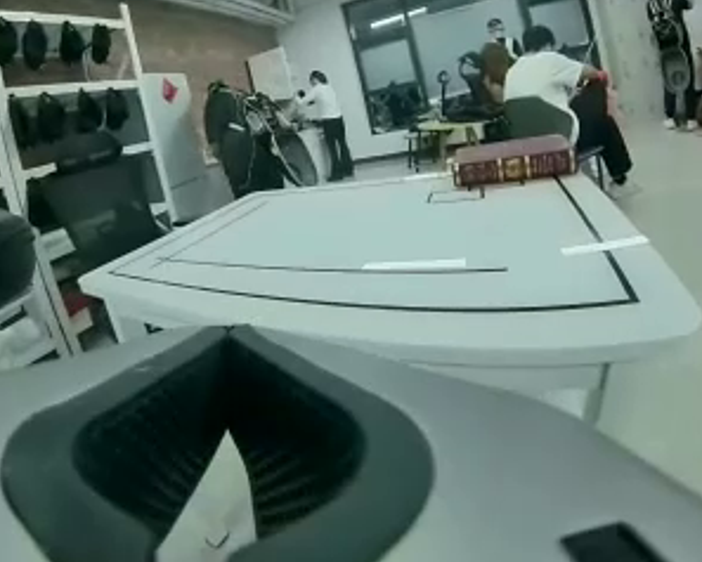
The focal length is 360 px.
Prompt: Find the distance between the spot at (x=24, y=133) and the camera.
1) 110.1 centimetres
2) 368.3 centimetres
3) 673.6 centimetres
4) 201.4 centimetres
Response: 1)

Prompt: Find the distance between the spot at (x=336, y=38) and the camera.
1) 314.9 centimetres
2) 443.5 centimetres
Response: 2)

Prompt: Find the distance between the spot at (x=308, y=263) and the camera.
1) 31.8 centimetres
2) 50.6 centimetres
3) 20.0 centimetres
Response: 2)

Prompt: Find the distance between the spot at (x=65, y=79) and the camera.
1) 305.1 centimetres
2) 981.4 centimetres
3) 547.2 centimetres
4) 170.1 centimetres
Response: 4)

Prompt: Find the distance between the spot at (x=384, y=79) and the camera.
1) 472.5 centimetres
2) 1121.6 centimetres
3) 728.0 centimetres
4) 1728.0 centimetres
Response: 1)

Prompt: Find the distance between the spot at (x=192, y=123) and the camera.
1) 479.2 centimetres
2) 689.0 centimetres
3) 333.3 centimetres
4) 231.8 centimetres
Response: 4)

